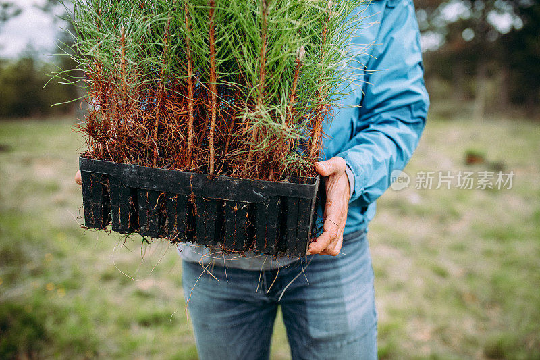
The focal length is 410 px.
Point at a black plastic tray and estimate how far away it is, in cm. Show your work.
Position in the image: (200, 208)
Edge pixels: (83, 192), (312, 222)
Apparent size = √((312 - 83)² + (222 - 192)²) = 231 px
True size ≈ 35.0 cm
Distance from the camera = focal length · true size / apparent size = 410 · 35.0 / 231 = 62.1 cm
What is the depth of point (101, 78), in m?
0.634
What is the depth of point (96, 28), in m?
0.594
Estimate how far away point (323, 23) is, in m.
0.593
